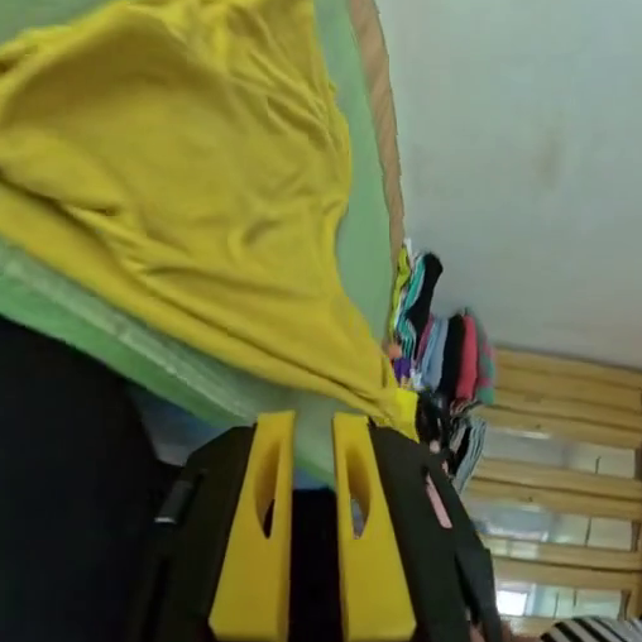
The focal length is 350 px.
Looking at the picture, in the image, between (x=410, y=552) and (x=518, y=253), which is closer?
(x=410, y=552)

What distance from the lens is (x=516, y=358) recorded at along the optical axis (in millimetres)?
1744

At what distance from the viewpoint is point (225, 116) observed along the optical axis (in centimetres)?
21.5

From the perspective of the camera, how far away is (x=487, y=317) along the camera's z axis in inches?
64.95

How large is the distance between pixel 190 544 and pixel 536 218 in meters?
1.40

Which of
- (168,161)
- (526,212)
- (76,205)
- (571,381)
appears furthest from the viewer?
(571,381)

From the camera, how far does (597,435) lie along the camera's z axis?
1.46 meters

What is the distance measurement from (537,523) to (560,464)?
0.33 m

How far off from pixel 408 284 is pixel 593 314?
38.81 inches

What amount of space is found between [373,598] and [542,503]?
186.1 cm

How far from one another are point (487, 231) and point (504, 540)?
138.3cm

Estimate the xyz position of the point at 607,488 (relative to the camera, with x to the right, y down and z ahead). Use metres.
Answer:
(1.473, 0.719, 1.323)

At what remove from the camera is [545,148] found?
0.93 metres

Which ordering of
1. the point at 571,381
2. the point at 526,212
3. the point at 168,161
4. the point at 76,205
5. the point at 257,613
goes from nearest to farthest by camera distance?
the point at 257,613 < the point at 76,205 < the point at 168,161 < the point at 526,212 < the point at 571,381

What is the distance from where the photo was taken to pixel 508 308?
5.103 feet

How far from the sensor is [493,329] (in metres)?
1.71

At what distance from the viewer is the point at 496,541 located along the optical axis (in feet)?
4.49

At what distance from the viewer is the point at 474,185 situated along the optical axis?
1.12 metres

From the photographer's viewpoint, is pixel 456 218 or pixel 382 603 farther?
pixel 456 218

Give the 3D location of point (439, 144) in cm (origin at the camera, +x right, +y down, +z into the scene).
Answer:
(35.2, -55.9, 103.7)

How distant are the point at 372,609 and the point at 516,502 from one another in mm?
1819

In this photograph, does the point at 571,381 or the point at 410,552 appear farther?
the point at 571,381

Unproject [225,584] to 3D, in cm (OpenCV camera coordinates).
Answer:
(-2.0, 5.2, 5.7)
